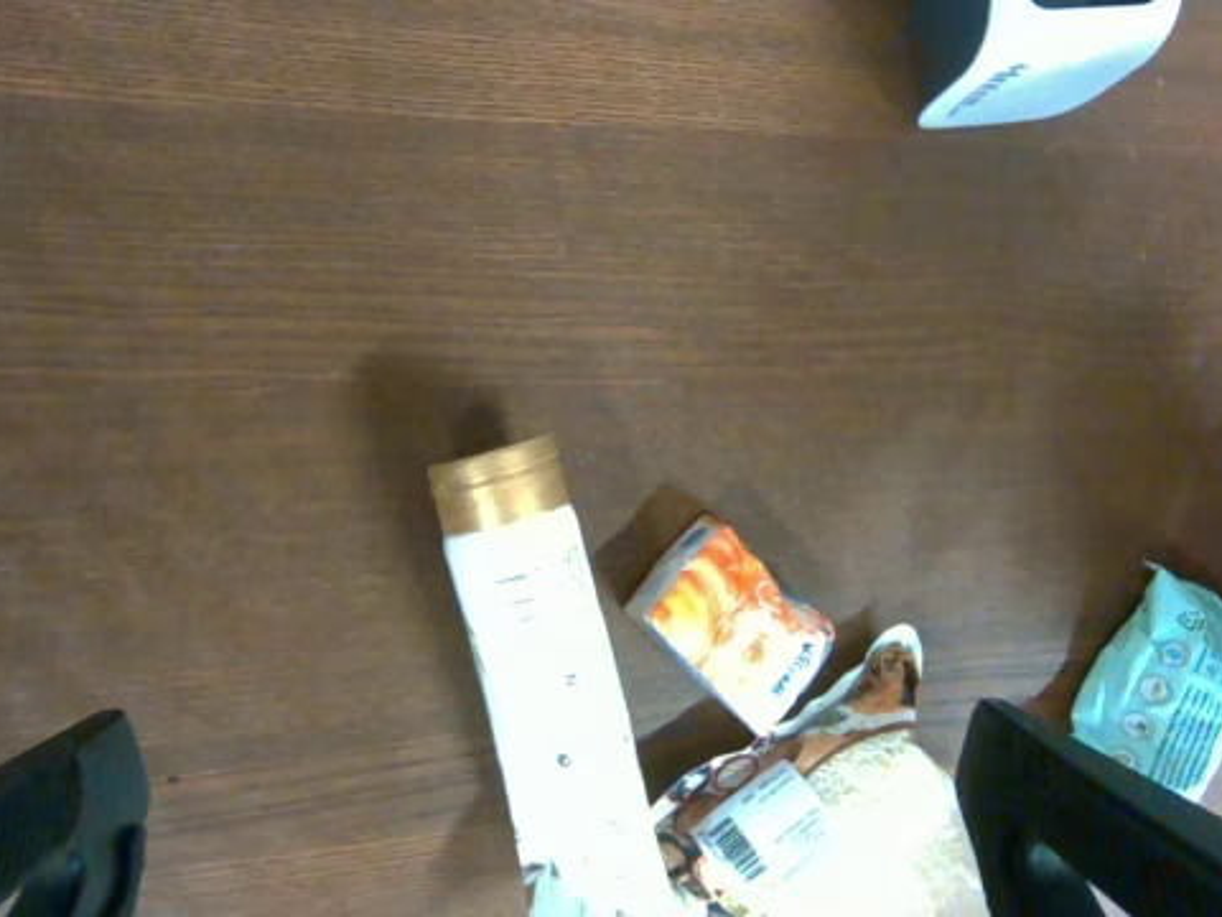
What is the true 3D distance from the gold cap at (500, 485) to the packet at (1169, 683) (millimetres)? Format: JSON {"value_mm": 327}
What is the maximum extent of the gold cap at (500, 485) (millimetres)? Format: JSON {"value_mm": 44}
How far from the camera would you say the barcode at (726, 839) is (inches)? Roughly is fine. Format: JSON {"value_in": 13}
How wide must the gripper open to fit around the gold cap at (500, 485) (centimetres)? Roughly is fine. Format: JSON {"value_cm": 3}
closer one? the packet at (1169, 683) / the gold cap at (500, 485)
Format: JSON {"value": "gold cap"}
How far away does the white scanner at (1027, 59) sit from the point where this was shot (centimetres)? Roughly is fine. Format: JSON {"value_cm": 32}
